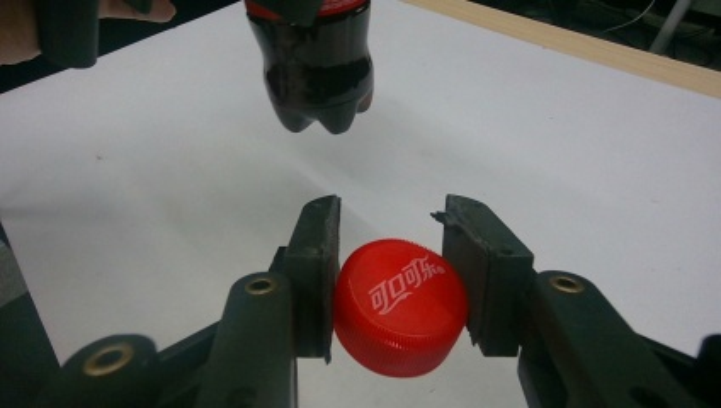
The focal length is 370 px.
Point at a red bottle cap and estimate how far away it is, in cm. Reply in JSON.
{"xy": [400, 308], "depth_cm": 7.9}
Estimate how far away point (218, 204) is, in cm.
28.4
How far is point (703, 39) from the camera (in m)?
1.59
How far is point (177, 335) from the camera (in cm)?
21.9
